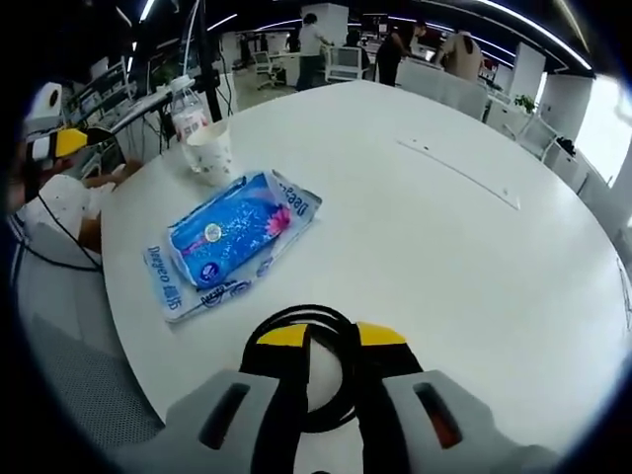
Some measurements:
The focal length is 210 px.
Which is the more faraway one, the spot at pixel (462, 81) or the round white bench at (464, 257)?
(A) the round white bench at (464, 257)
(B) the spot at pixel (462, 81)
B
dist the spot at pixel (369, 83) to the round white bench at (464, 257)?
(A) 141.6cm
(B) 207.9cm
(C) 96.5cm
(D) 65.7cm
C
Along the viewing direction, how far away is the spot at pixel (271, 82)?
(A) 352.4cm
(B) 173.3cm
A
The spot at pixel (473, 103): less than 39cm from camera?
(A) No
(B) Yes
A
